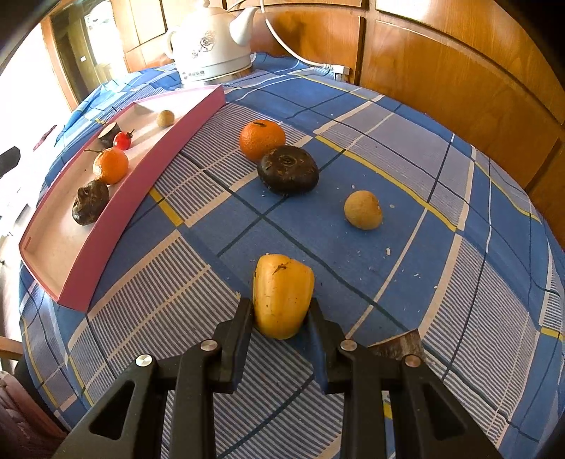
1. depth from camera for the tangerine at x=262, y=139
Round it. Write numbers in words.
Sixteen centimetres
2. depth from camera for the longan at x=362, y=209
Round it. Write numbers in words.
Fourteen centimetres
3. depth from camera for the dark round fruit at x=288, y=169
Round it. Write numbers in words.
Fifteen centimetres
4. depth from camera for the pink-rimmed tray at x=117, y=215
Round it. Write numbers in words.
Fourteen centimetres
5. depth from camera for the yellow pepper-like fruit at x=282, y=294
Round it. Write numbers in words.
Ten centimetres
6. depth from camera for the point at x=299, y=297
Round it. Write numbers in words.
Eleven centimetres
